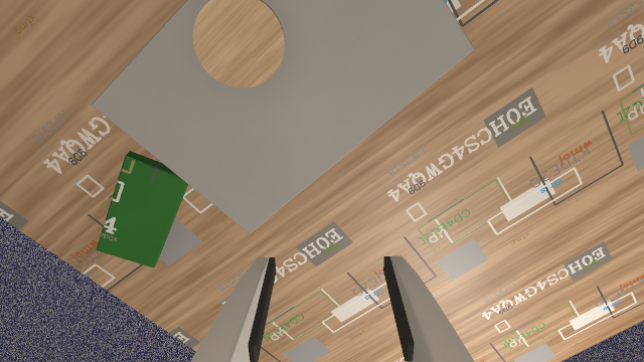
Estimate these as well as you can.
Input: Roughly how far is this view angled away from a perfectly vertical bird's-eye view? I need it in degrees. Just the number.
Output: 27
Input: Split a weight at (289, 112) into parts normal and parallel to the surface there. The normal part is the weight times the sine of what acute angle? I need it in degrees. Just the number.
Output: 90
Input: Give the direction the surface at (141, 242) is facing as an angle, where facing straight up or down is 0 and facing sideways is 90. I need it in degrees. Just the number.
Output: 0
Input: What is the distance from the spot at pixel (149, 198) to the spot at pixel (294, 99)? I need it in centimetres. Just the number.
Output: 13.3
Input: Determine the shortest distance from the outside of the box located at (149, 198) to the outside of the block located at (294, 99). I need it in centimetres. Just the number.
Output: 2.3
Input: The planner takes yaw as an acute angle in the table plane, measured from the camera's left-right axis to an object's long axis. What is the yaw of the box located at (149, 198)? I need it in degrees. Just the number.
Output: 63
